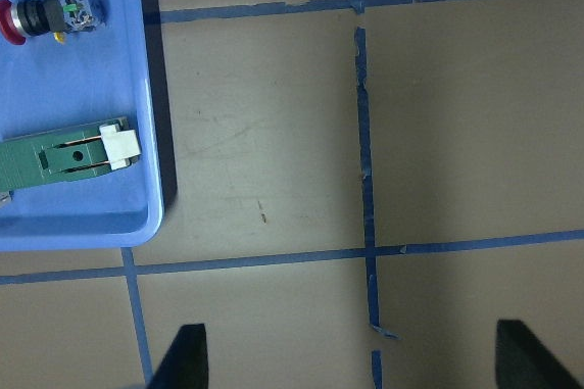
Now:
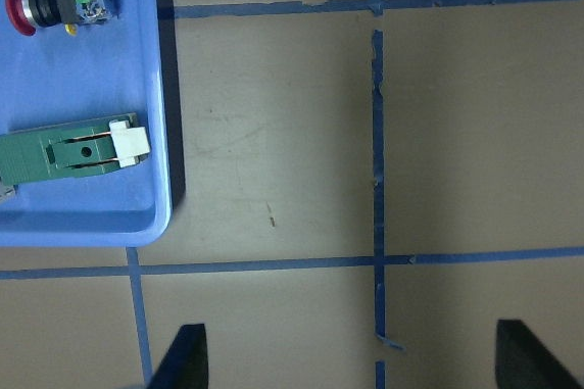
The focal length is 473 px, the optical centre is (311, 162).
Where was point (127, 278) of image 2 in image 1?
[123, 278]
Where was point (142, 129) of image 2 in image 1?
[132, 131]
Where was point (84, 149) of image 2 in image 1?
[75, 153]
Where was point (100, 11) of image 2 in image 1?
[87, 18]
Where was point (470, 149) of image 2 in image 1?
[455, 141]
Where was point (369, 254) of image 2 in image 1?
[360, 246]
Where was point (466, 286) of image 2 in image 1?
[456, 275]
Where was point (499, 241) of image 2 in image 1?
[487, 230]
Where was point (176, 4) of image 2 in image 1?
[161, 9]
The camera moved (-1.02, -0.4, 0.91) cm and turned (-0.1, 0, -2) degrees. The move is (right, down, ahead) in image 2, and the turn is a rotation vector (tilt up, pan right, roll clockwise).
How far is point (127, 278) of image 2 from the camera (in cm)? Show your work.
In image 1: (123, 278)
Lens distortion: small
With the camera's turn undone = (123, 278) rotated by (0.1, 0, 2) degrees = (119, 270)
Parallax in x = 119 − 127 = -8 px, too small to triangulate
Depth by eye ≈ 46.4 cm
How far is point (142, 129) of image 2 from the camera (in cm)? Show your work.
In image 1: (132, 131)
Lens distortion: small
With the camera's turn undone = (132, 131) rotated by (0.1, 0, 2) degrees = (133, 124)
Parallax in x = 133 − 142 = -9 px, too small to triangulate
Depth by eye ≈ 39.4 cm
